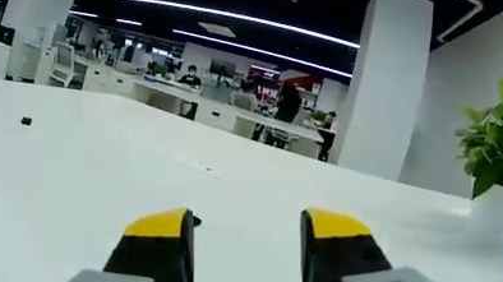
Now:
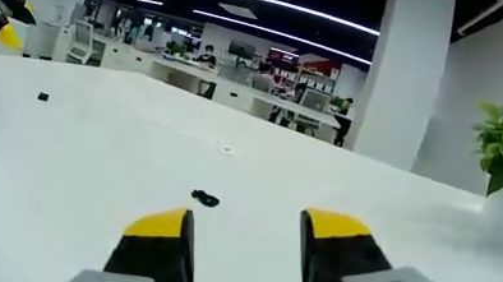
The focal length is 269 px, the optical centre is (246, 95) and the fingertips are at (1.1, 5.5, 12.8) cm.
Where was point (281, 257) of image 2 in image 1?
[271, 267]
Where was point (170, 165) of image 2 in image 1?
[155, 182]
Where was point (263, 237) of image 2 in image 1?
[252, 250]
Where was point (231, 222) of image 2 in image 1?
[219, 237]
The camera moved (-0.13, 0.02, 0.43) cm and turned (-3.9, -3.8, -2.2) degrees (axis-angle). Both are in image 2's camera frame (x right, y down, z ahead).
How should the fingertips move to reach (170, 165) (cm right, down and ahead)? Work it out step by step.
Match in image 1: (155, 182)
Lens distortion: too large to triangulate
Depth by eye ~ 35.8 cm
Right of the camera ~ -10.7 cm
Down from the camera ~ 9.9 cm
Offset = (right, down, depth) - fingertips = (-10.7, 9.9, 35.8) - (1.1, 5.5, 12.8) = (-11.8, 4.4, 23.0) cm
Is that point where the fingertips would close? no
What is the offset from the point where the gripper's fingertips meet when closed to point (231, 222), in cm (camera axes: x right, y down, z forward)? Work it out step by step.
Match in image 1: (219, 237)
Lens distortion: too large to triangulate
Depth by eye ~ 26.3 cm
Right of the camera ~ -1.6 cm
Down from the camera ~ 13.6 cm
Offset = (right, down, depth) - fingertips = (-1.6, 13.6, 26.3) - (1.1, 5.5, 12.8) = (-2.7, 8.1, 13.5) cm
Is that point where the fingertips would close? no
